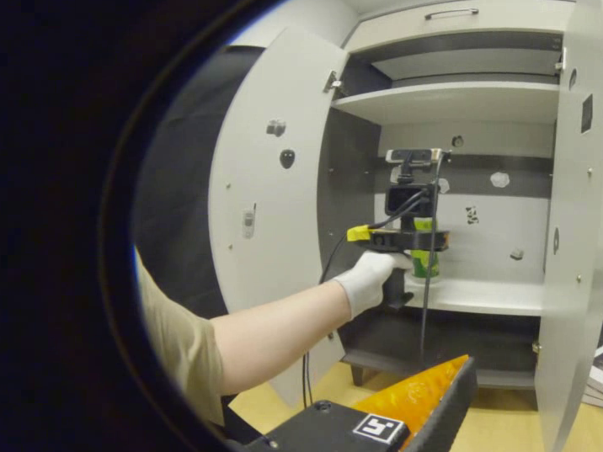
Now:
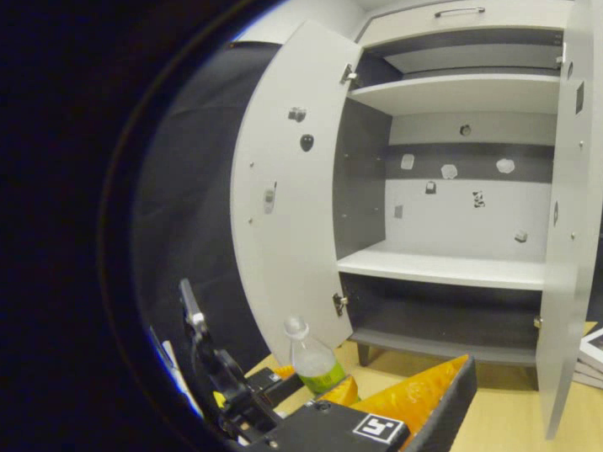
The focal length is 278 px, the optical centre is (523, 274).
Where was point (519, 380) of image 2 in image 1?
[517, 401]
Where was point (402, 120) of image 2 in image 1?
[391, 130]
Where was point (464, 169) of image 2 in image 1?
[456, 183]
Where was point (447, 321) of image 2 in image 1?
[442, 342]
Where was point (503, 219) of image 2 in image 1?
[497, 236]
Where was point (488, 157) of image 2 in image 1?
[482, 170]
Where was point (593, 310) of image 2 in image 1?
hidden
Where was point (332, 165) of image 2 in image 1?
[315, 182]
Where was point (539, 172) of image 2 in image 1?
[535, 187]
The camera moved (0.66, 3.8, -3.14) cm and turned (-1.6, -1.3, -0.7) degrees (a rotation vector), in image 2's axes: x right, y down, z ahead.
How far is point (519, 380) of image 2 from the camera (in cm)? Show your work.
In image 1: (517, 401)
Lens distortion: too large to triangulate
Depth by eye ≈ 70.6 cm
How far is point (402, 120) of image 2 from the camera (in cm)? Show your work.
In image 1: (391, 130)
Lens distortion: too large to triangulate
Depth by eye ≈ 65.1 cm
